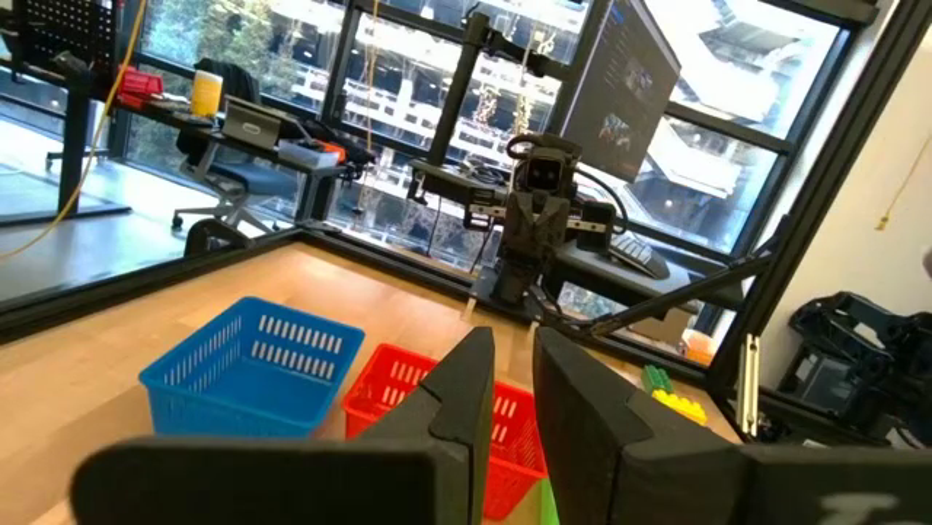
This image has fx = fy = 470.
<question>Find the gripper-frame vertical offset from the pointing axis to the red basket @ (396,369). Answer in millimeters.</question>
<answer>Down 177 millimetres.</answer>
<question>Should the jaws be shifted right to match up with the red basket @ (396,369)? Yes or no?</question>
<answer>No.</answer>
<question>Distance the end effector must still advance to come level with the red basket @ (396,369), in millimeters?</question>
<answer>273 millimetres.</answer>
